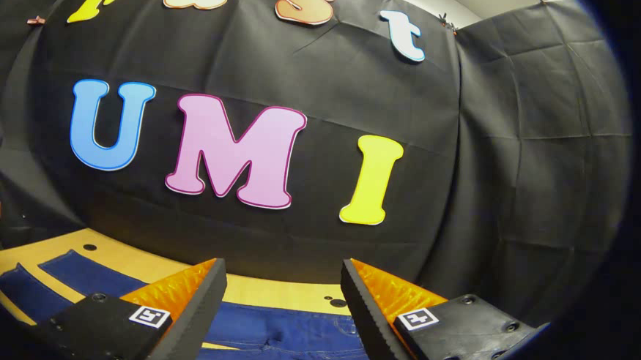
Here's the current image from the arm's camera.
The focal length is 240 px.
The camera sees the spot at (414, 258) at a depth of 0.835m.
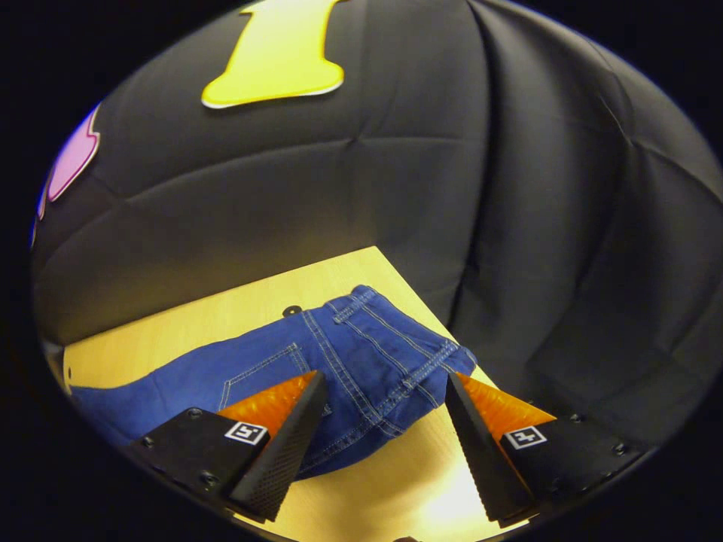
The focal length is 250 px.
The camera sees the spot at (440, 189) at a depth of 0.378m.
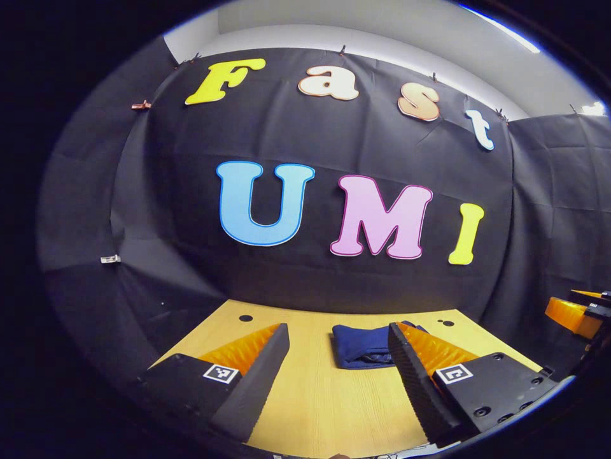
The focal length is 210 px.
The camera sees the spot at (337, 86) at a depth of 0.610m.
